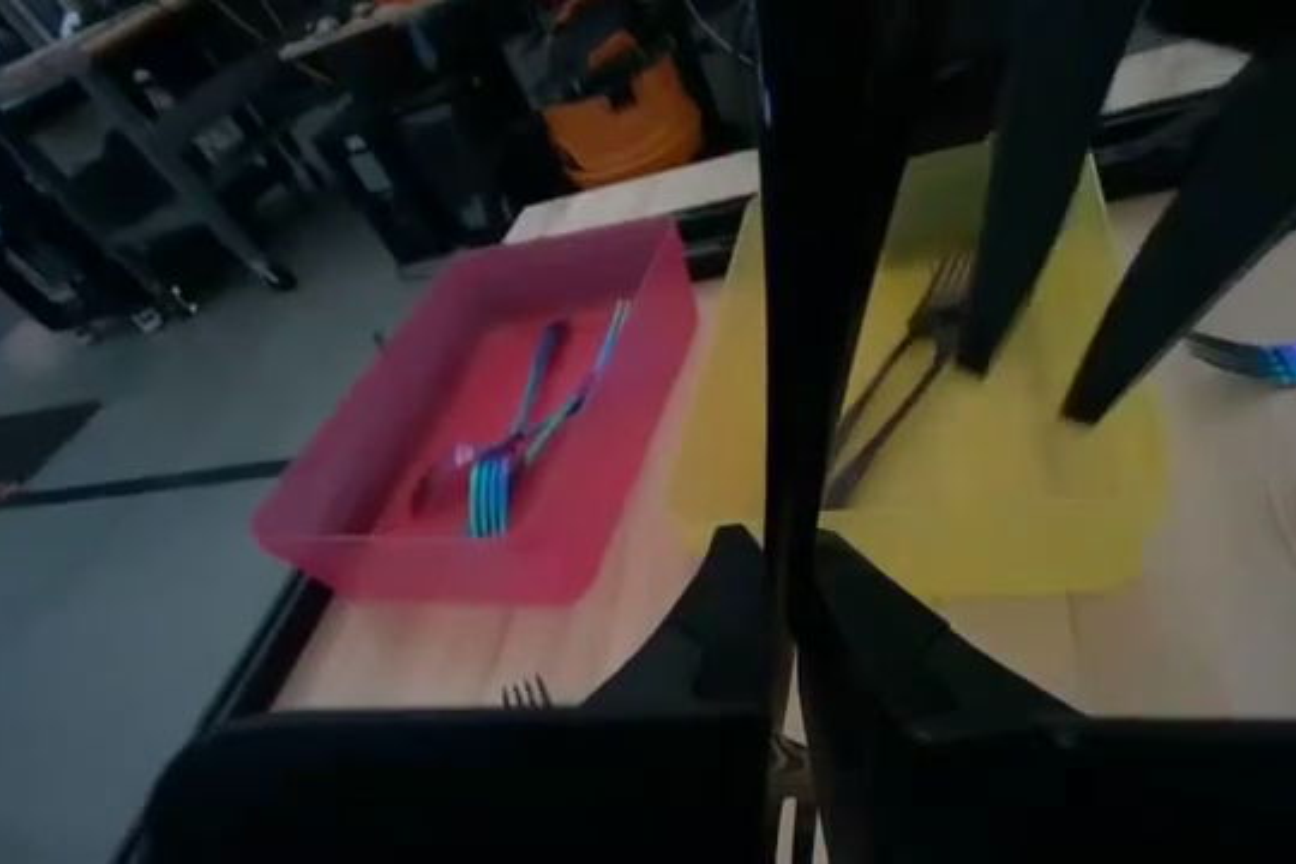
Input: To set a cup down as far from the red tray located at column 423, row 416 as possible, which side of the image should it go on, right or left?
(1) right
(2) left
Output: (1)
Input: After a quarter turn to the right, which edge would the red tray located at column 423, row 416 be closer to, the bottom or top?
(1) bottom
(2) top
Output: (2)
